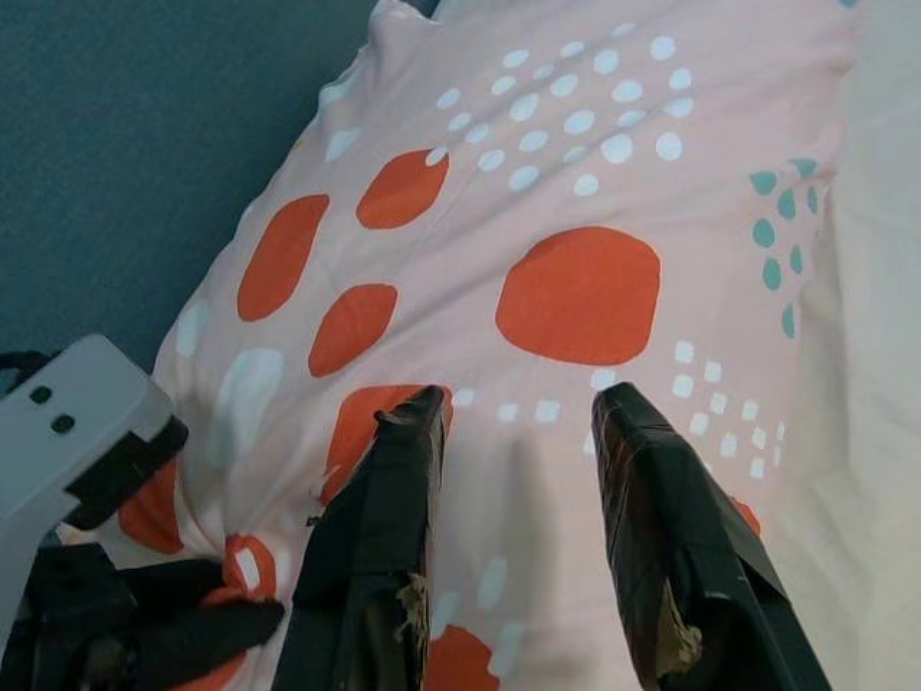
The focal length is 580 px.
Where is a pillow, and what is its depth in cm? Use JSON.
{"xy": [574, 288], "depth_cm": 20.6}
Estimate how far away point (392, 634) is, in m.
0.066
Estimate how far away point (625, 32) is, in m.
0.258
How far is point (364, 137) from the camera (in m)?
0.260
